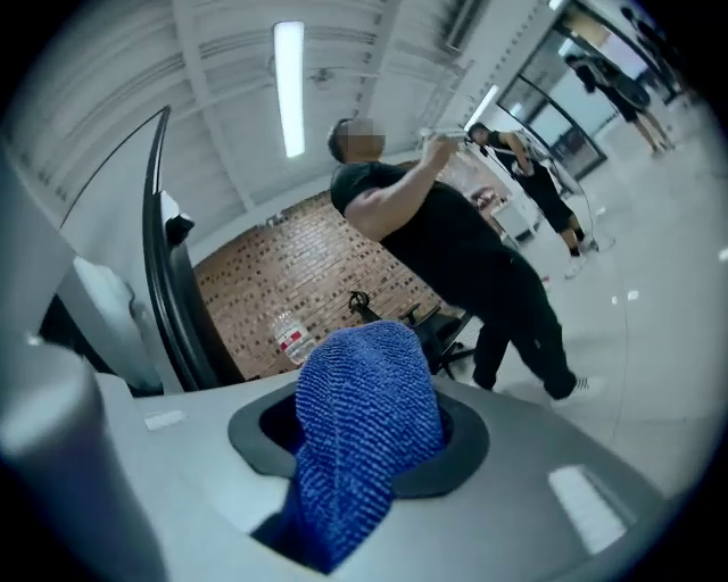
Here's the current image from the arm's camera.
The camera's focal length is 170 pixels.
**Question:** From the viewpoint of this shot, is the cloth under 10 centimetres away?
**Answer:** yep

